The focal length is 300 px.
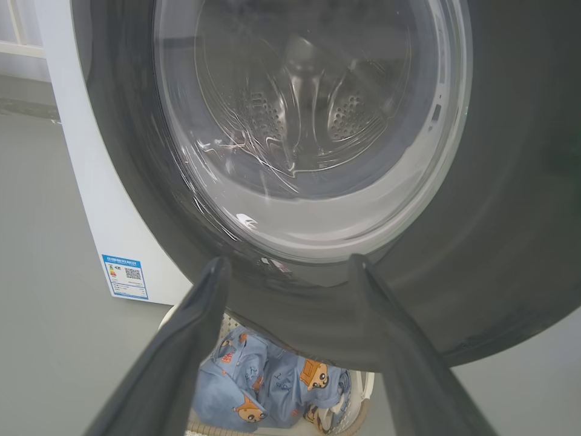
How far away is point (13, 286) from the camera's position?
1.894ft

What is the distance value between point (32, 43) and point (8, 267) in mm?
907

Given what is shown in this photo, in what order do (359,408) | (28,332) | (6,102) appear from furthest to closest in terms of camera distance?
1. (6,102)
2. (28,332)
3. (359,408)

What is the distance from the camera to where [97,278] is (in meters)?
0.627

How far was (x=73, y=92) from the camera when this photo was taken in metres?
0.353

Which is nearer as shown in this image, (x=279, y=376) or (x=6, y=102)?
(x=279, y=376)

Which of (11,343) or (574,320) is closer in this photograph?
(11,343)

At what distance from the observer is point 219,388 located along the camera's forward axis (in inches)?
15.87

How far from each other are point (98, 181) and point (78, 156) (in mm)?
40

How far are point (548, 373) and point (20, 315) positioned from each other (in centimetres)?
106.4

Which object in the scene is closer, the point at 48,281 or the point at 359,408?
the point at 359,408

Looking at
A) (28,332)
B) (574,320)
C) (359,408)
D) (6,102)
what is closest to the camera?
(359,408)

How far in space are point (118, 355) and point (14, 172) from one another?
72.4 centimetres

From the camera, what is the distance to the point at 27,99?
3.606ft

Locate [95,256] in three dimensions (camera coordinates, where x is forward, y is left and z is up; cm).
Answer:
(67.3, 43.3, -8.6)

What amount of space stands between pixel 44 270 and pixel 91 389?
29.5 centimetres

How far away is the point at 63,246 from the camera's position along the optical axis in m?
0.678

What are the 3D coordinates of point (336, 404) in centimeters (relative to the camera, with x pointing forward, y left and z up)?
(42.1, -6.5, -26.2)

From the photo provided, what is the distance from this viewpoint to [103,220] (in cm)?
46.8

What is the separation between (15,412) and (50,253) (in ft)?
1.109

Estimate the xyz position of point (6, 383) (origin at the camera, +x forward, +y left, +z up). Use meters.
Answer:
(0.448, 0.433, -0.253)

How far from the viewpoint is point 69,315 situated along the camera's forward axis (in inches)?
21.82

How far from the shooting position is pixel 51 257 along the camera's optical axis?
2.126 feet
